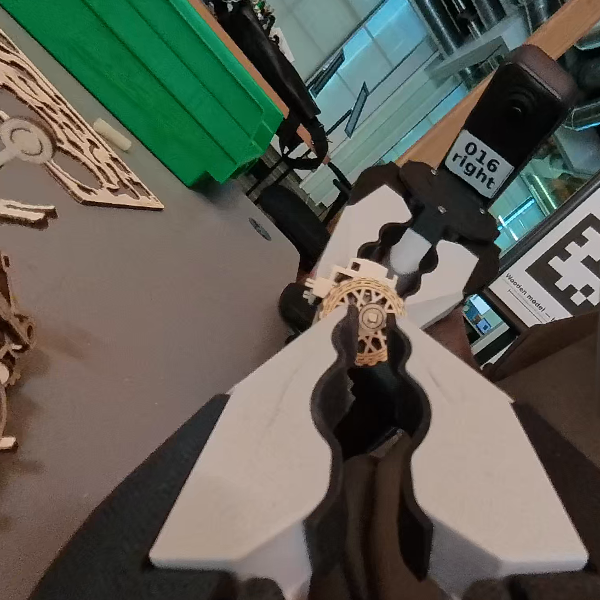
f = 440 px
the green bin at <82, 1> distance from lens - 41 centimetres
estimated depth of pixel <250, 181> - 335 centimetres
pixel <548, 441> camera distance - 7 centimetres
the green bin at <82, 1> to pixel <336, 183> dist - 202 centimetres
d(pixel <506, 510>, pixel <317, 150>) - 166 centimetres
